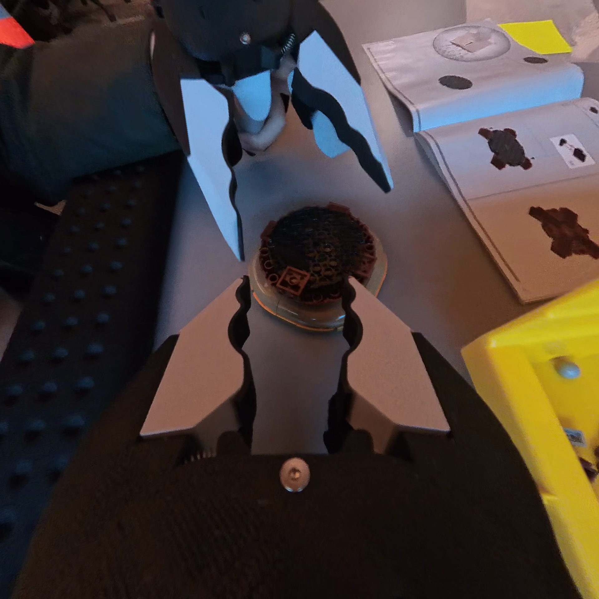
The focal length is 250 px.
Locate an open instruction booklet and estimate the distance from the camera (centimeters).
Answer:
[502,194], 21.5 centimeters

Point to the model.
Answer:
(324, 246)

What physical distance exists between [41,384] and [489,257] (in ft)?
1.057

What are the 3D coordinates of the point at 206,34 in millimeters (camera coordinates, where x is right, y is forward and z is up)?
(-51, 139, 146)

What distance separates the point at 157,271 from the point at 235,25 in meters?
0.164

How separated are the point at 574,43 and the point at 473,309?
39.0 centimetres

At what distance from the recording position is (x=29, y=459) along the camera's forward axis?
0.460ft

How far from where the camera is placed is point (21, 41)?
0.879m

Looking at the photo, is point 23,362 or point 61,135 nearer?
point 23,362

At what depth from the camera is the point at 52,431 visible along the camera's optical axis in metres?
0.146

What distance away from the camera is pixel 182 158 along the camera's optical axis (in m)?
0.269

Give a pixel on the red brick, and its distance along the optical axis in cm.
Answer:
(293,280), 15.8 cm

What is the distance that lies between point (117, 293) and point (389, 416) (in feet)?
0.648

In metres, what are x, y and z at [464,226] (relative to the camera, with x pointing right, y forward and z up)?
(0.136, 0.207, 0.061)

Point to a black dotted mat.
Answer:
[81,291]

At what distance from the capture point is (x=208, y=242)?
221 mm

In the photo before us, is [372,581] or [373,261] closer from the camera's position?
[372,581]

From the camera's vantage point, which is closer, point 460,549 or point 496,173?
point 460,549

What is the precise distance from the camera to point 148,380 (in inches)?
2.93

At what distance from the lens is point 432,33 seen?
0.333m

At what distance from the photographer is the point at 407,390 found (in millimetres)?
71
